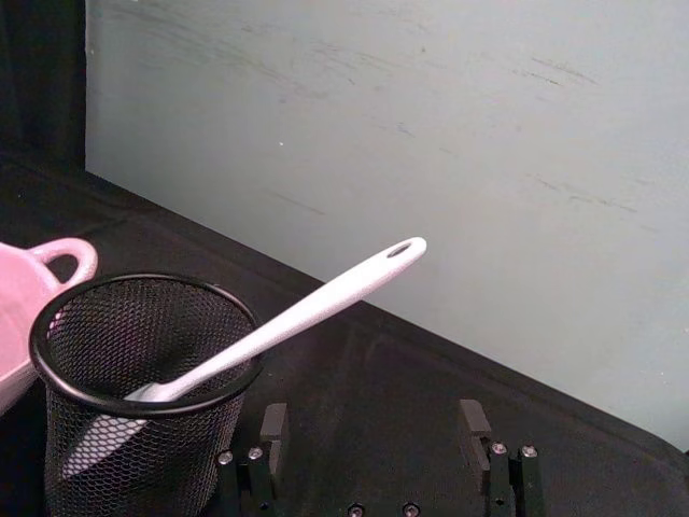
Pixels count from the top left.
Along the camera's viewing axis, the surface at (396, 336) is 406 mm out.
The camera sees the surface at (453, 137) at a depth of 650 mm.
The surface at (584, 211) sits 630 mm from the camera.
